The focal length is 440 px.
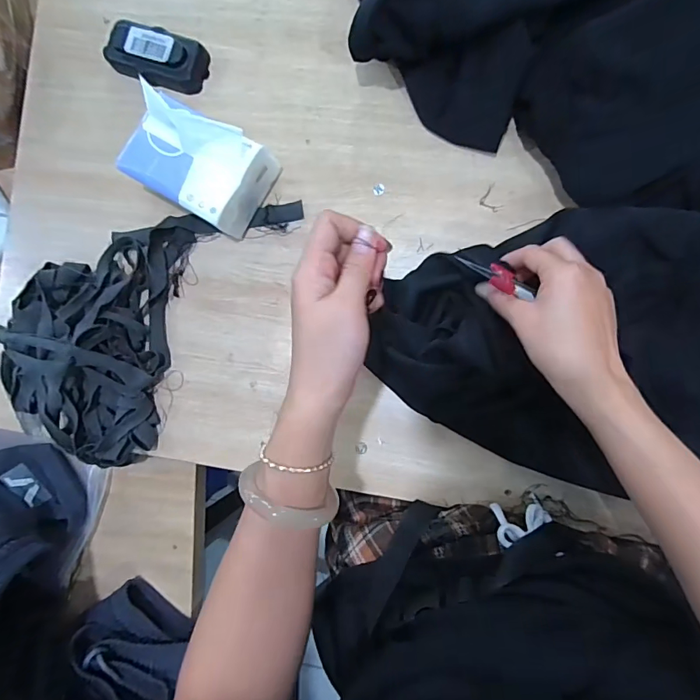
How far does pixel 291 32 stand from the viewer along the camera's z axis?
466mm

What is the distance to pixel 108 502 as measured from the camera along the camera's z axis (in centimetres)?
52.3

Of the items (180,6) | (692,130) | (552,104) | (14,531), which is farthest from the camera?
(180,6)

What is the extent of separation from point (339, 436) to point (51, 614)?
1.249ft

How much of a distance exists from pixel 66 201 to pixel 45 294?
120 mm

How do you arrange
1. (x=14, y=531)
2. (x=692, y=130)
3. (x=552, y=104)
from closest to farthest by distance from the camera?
(x=692, y=130) < (x=552, y=104) < (x=14, y=531)

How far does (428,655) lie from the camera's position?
0.933 ft

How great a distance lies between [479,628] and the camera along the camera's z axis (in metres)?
0.292

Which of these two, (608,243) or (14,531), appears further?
(14,531)

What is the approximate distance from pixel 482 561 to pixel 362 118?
0.427 meters

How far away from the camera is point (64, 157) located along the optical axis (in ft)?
1.647

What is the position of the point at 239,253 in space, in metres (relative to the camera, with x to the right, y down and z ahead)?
(-0.112, -0.099, 0.464)

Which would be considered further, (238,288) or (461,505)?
(238,288)

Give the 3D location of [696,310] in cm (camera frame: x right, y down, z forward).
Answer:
(28.6, -3.2, 35.1)

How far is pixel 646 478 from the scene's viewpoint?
280 mm

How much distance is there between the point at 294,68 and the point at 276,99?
0.037 metres

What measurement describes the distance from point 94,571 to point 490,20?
0.686m

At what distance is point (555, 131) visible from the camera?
14.61 inches

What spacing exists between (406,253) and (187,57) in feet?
0.987

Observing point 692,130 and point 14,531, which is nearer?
point 692,130

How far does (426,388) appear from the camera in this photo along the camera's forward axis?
1.300 feet

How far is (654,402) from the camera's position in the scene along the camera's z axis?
0.365 meters

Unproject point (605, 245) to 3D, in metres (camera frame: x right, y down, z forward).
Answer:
(0.215, -0.088, 0.362)
